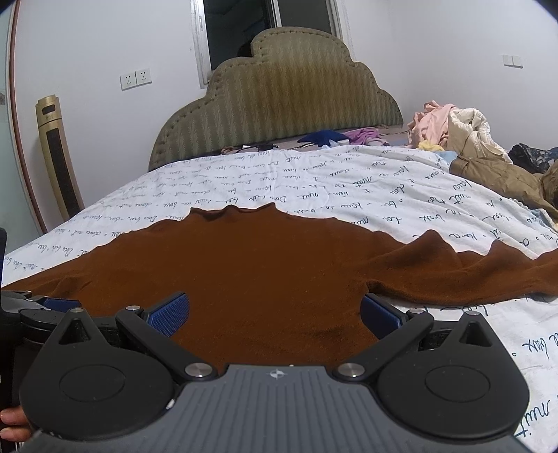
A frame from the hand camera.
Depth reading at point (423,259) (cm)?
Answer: 26.6cm
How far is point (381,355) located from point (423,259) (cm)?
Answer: 24.9cm
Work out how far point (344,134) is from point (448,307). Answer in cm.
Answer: 129.1cm
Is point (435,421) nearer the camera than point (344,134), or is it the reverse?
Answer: point (435,421)
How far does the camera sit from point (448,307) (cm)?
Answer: 20.5cm
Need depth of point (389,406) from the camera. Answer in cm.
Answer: 4.2cm
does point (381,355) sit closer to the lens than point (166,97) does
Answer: yep
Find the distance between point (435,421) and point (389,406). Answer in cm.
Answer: 1.1cm
